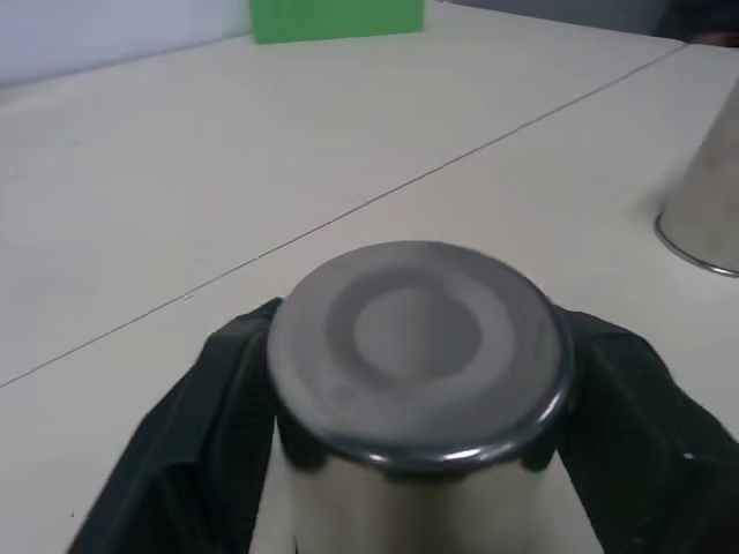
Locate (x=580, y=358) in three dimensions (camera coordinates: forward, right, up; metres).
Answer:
(0.073, 0.034, -0.013)

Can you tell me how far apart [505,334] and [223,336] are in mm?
46

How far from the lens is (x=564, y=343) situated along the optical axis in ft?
0.232

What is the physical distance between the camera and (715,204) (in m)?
0.189

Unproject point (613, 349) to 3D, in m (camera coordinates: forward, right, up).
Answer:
(0.069, 0.037, -0.011)

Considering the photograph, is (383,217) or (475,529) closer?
(475,529)

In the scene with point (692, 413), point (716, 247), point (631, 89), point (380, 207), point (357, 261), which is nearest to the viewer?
point (692, 413)

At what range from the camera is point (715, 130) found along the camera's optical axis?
18.8 centimetres

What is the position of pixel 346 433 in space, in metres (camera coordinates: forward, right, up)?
(0.061, -0.003, -0.021)

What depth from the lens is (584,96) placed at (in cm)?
36.9

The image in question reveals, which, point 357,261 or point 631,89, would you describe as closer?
point 357,261

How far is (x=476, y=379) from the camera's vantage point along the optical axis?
6.6cm

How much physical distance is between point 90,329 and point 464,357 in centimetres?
18.0

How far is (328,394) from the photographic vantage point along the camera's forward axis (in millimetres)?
64

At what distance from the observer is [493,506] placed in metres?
0.066

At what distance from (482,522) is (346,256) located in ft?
0.161

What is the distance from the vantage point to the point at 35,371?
6.87 inches

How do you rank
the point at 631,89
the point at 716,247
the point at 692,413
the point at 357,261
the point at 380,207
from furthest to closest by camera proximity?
the point at 631,89 → the point at 380,207 → the point at 716,247 → the point at 357,261 → the point at 692,413

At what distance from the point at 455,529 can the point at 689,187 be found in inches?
7.97

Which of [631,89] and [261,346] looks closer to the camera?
[261,346]

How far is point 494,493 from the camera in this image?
6.4 cm
